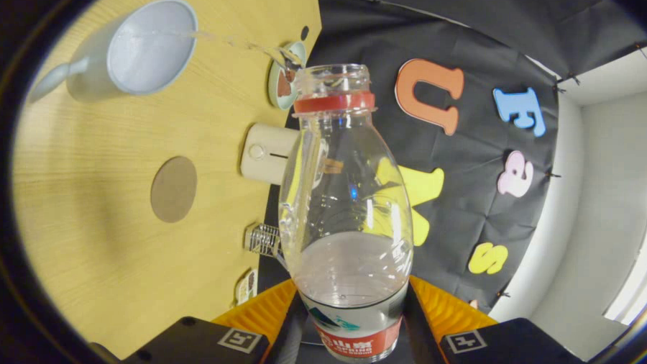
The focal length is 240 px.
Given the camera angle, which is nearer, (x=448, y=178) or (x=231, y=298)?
(x=231, y=298)

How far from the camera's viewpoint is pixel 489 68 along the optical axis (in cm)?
83.6

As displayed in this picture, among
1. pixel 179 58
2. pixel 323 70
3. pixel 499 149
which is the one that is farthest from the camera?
pixel 499 149

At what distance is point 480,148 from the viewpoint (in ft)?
2.957

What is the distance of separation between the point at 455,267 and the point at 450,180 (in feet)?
1.658

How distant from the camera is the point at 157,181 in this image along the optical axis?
0.841 ft

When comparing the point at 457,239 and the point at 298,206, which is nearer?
the point at 298,206

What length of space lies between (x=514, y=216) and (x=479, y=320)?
1300 mm

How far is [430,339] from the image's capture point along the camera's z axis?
6.8cm

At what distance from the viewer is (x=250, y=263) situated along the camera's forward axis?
2.197 ft

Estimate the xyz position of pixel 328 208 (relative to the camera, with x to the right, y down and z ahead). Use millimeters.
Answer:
(2, 12, 89)

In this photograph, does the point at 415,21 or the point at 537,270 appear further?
the point at 537,270

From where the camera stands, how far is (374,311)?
9.6 centimetres

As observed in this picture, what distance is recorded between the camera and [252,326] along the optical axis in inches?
3.29

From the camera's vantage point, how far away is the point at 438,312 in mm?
85

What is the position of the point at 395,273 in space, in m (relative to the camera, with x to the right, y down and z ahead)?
(0.031, 0.047, 0.094)

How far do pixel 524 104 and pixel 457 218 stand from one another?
858mm

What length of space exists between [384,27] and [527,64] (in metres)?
0.917

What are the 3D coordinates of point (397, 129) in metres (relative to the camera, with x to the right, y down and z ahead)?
(0.281, -0.236, 0.855)

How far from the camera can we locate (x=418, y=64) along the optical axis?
0.823 metres

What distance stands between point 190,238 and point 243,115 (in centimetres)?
29.6

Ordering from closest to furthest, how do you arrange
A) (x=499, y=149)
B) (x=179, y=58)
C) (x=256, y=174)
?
(x=179, y=58) → (x=256, y=174) → (x=499, y=149)

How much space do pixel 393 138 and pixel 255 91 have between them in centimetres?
56.6
